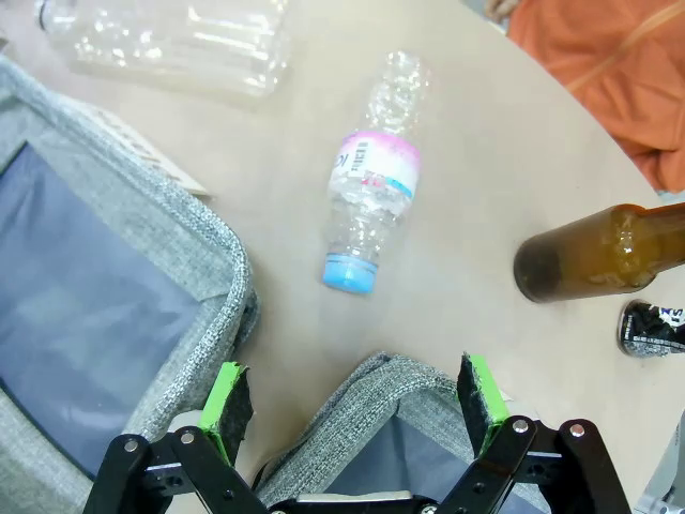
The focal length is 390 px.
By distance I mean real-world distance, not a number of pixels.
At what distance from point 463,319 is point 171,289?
206mm

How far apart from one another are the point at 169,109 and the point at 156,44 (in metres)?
0.07

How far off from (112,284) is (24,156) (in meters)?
0.14

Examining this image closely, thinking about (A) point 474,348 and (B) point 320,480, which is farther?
(A) point 474,348

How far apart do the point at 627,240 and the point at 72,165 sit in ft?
1.21

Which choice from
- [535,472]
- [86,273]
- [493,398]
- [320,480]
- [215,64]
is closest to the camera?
[535,472]

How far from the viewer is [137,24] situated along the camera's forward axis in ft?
0.88

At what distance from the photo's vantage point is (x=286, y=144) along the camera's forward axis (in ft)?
0.89

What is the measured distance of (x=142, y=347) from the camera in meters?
0.23

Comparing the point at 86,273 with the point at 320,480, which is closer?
the point at 320,480

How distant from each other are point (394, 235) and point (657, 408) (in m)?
0.35

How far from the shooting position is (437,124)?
293mm

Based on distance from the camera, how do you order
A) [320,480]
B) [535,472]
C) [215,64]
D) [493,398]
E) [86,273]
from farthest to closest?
1. [215,64]
2. [86,273]
3. [320,480]
4. [493,398]
5. [535,472]

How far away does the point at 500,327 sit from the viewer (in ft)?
0.91

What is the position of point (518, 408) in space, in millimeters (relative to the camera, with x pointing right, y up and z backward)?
(135, -110, -267)

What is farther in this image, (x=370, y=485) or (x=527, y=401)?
(x=527, y=401)

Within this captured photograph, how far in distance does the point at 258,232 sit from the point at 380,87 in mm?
142

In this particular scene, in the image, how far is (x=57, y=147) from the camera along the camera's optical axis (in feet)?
0.75

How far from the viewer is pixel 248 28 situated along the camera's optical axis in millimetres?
281

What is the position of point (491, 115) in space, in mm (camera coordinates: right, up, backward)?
(128, 131, -303)

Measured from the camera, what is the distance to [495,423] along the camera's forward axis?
0.10 meters

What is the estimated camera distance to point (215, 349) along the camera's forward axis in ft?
0.52

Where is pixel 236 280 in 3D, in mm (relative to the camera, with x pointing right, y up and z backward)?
(-46, -6, -162)
